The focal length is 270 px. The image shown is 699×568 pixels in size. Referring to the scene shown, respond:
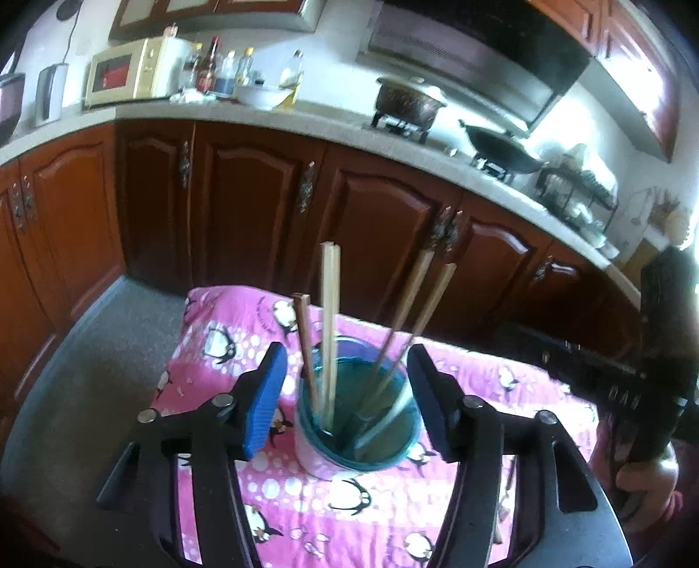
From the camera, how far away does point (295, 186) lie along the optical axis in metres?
0.696

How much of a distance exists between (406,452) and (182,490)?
23.0cm

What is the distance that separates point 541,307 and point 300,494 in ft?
3.503

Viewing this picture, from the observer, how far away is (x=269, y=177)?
0.682 m

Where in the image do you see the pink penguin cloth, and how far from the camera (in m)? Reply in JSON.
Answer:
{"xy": [227, 323], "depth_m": 0.342}

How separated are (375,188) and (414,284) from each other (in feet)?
1.711

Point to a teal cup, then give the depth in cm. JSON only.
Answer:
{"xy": [371, 455], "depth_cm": 20.6}

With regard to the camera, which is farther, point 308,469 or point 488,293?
point 488,293

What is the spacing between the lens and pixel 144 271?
36.05 inches

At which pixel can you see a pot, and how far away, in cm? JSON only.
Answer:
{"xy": [409, 103], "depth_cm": 66.9}

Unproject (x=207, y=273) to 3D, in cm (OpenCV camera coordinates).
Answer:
(-50.3, -4.7, 89.1)

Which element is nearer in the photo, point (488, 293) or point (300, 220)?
point (300, 220)

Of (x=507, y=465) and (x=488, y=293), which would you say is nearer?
(x=507, y=465)

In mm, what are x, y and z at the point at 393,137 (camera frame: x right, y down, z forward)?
(125, -392, 627)

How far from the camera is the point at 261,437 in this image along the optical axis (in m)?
0.081

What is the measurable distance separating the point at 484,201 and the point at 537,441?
75.4 cm

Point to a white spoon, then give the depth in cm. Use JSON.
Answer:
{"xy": [385, 426], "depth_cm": 23.3}

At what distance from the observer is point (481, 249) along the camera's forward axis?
2.495 feet

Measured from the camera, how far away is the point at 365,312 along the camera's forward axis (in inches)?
37.16

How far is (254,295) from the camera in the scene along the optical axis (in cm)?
37.2

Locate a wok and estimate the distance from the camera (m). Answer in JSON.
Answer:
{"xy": [503, 149], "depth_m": 0.728}

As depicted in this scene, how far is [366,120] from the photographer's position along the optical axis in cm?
95.7

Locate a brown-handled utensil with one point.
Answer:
(302, 337)
